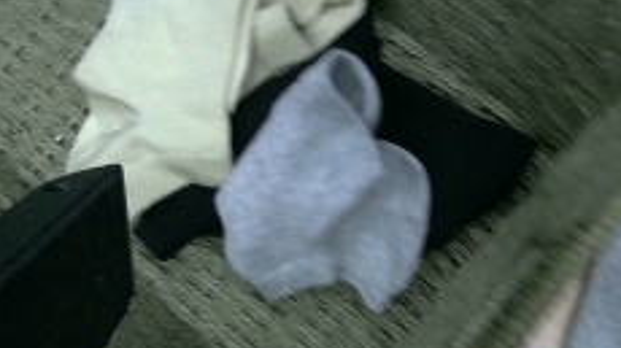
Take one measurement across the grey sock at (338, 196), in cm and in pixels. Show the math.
Real span ≈ 7.7 cm
Endpoints: (255, 140), (419, 250)
Span in the image = √((419 − 255)² + (250 − 140)²) = 197 px
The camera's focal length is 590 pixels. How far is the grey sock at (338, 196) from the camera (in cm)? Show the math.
Distance from the camera = focal length × real span ÷ span in the image = 590 × 7.7 ÷ 197 = 23.1 cm
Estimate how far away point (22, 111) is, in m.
0.284
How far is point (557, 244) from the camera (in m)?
0.157
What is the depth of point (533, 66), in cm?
26.2
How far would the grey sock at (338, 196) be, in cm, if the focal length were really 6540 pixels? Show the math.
Distance from the camera = focal length × real span ÷ span in the image = 6540 × 7.7 ÷ 197 = 255.6 cm
